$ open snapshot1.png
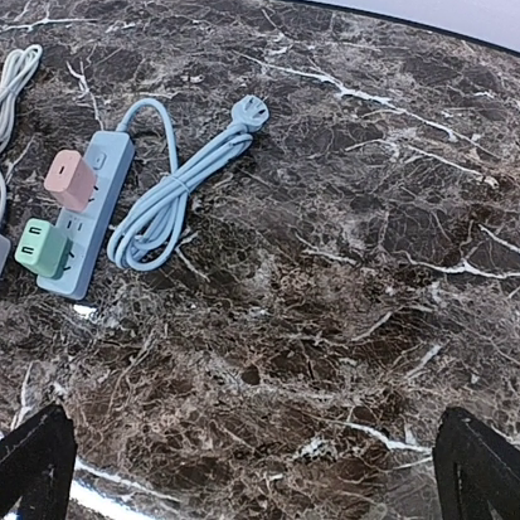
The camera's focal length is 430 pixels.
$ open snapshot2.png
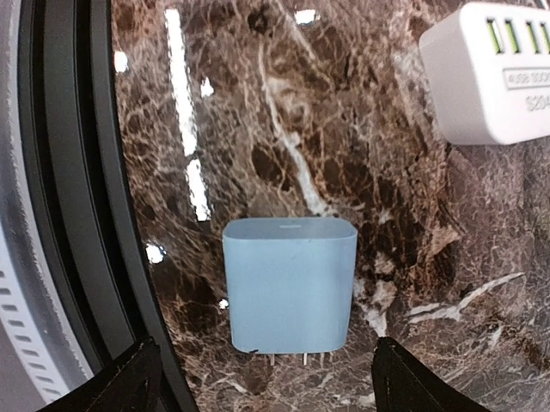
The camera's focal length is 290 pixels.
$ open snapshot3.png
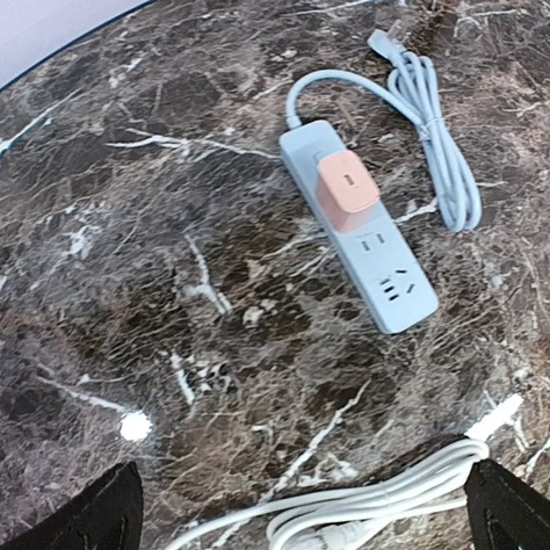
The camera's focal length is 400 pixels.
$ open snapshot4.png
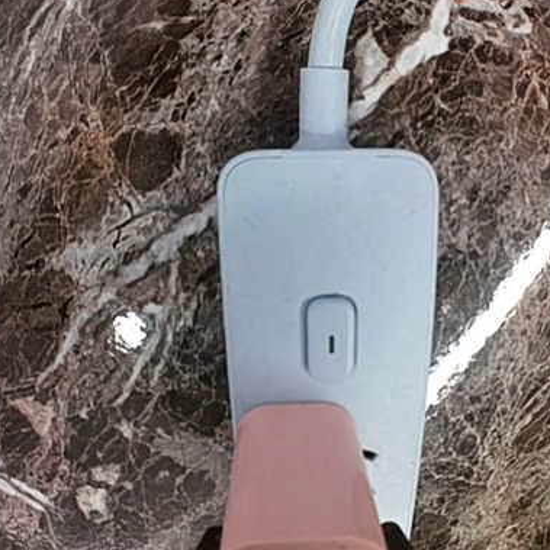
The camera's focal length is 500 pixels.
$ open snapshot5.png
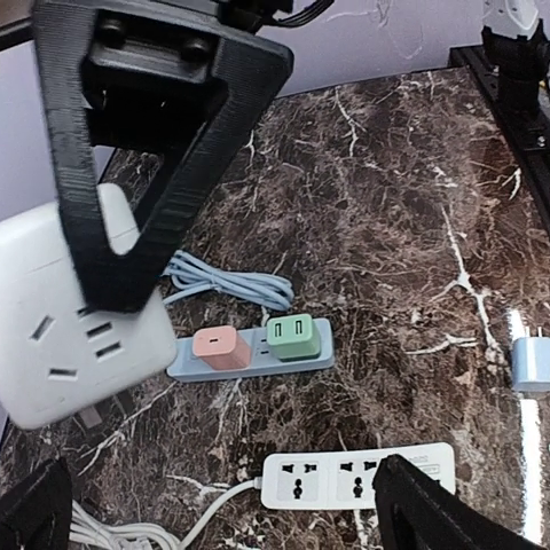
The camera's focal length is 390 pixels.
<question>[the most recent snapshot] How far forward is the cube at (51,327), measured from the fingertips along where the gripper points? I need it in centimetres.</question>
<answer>Approx. 1.8 cm</answer>
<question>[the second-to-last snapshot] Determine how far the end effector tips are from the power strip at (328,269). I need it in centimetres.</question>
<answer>Approx. 5.7 cm</answer>
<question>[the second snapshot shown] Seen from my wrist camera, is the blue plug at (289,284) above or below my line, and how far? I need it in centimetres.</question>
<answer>3.0 cm up</answer>
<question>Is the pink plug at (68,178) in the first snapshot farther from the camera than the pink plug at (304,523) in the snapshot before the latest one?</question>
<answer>Yes</answer>
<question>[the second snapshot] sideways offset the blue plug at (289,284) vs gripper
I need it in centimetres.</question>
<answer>0.6 cm right</answer>
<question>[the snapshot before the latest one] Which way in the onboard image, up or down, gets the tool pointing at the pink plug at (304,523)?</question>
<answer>Up</answer>
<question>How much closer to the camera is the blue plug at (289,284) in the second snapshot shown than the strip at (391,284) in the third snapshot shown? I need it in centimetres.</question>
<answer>18.9 cm</answer>
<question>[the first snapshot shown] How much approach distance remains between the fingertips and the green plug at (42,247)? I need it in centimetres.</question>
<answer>Approx. 22.0 cm</answer>
